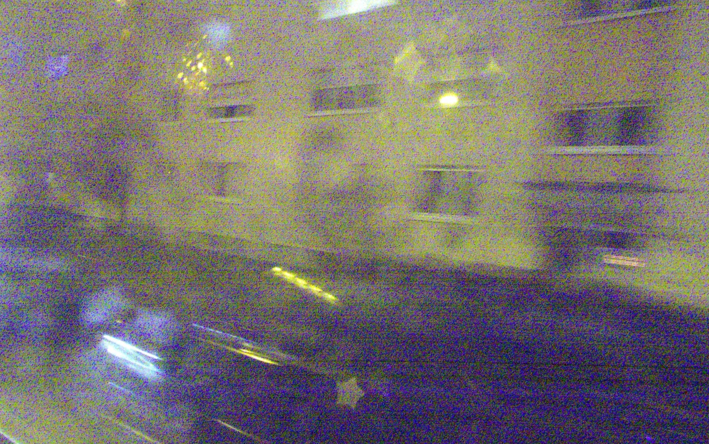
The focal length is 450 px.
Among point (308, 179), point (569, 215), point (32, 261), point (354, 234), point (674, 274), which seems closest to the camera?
point (32, 261)

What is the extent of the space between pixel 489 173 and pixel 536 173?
103cm

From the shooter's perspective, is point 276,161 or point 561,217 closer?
point 561,217

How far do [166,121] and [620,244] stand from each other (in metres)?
16.4

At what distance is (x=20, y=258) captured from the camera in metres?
4.49

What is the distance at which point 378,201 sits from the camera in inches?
476

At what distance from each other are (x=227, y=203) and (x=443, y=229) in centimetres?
812

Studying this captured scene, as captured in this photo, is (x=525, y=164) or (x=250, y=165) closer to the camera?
(x=525, y=164)

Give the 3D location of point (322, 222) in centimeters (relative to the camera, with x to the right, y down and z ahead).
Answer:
(-97, 3, 1330)

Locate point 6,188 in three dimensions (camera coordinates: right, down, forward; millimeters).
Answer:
(-18906, -1768, 23619)

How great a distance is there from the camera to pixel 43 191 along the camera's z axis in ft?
67.7

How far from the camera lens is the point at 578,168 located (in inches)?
398

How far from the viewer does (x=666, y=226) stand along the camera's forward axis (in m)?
8.92

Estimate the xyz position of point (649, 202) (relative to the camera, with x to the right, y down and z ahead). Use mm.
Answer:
(5171, -312, 8172)

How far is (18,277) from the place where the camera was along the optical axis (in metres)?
4.45

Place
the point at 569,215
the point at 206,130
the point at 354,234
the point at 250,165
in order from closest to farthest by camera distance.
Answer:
the point at 569,215, the point at 354,234, the point at 250,165, the point at 206,130

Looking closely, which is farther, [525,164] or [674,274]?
[525,164]

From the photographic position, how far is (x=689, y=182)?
347 inches

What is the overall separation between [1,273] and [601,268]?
10.6 m

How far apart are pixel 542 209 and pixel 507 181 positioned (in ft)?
3.60

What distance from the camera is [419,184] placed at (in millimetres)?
11970

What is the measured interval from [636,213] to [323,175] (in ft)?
26.4

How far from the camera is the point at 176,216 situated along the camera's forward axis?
1706 centimetres
